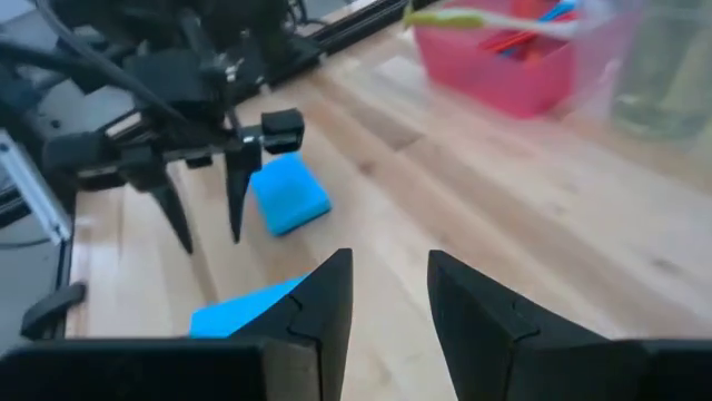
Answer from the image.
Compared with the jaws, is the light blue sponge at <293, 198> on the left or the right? Left.
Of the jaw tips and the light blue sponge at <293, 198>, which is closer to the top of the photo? The light blue sponge at <293, 198>.
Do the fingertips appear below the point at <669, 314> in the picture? No.
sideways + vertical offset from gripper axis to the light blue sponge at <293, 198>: Left 7.4 centimeters; down 6.7 centimeters.
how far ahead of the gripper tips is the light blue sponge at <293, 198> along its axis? Roughly 24.6 centimeters.
